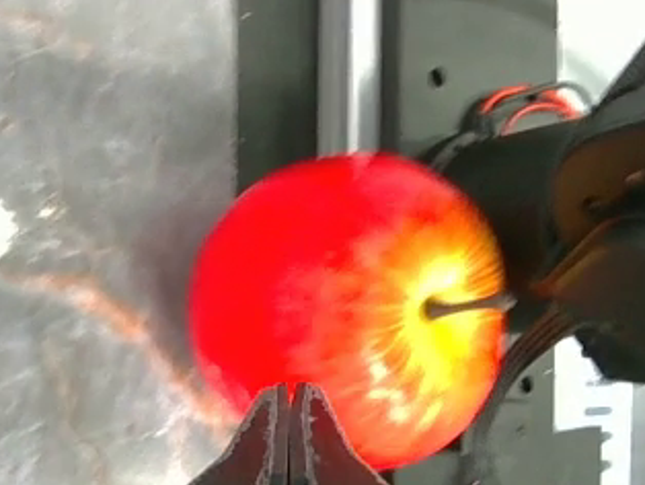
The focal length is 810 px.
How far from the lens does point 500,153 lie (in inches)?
9.08

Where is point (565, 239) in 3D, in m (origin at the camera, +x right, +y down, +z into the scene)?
(0.054, 0.000, 0.181)

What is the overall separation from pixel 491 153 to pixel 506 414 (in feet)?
0.303

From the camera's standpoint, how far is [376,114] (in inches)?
10.31

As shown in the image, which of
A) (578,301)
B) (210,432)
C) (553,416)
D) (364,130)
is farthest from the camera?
(553,416)

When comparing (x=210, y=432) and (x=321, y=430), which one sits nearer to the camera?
(x=321, y=430)

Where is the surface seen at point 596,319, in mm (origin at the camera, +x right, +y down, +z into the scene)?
(59, 17, 174)

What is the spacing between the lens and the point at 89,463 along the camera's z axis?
8.27 inches

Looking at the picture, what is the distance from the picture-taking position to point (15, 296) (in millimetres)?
203

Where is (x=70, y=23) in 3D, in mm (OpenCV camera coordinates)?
(-66, -57, 214)

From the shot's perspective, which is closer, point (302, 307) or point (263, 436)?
point (263, 436)

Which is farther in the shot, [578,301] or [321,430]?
[578,301]

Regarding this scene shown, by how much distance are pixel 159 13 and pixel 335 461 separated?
16.1 centimetres

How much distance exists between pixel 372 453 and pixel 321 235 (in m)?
0.051

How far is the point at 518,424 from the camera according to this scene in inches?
10.83

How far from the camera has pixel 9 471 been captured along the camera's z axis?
20.0 cm

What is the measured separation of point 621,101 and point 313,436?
94 mm

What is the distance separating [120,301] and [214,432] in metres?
0.047

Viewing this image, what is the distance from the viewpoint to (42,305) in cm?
20.6

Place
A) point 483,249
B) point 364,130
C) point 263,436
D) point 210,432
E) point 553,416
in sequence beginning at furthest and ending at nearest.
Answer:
point 553,416
point 364,130
point 210,432
point 483,249
point 263,436

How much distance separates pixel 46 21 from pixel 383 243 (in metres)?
0.107

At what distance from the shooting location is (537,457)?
280 mm

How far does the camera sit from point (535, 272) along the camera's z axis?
202mm
